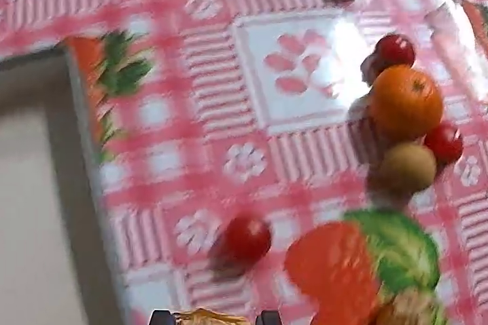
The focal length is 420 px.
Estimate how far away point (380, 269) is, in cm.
20.0
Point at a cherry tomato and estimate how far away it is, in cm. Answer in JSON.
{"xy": [247, 237], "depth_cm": 18.2}
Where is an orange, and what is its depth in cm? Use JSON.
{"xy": [406, 102], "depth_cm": 18.5}
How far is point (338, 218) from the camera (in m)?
0.203
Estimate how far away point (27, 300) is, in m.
0.183
